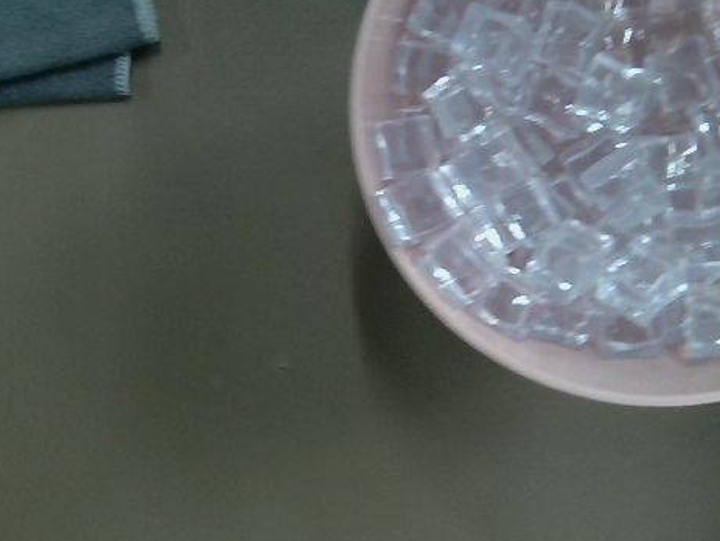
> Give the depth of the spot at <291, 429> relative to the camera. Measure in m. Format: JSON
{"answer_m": 0.343}
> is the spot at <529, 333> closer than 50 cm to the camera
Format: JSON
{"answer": true}
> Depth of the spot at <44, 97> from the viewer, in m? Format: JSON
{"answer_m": 0.344}
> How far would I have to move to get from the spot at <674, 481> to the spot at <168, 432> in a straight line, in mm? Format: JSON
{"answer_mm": 238}
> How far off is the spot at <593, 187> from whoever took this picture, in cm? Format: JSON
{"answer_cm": 29.8}
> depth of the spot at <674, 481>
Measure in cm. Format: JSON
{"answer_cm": 32.9}
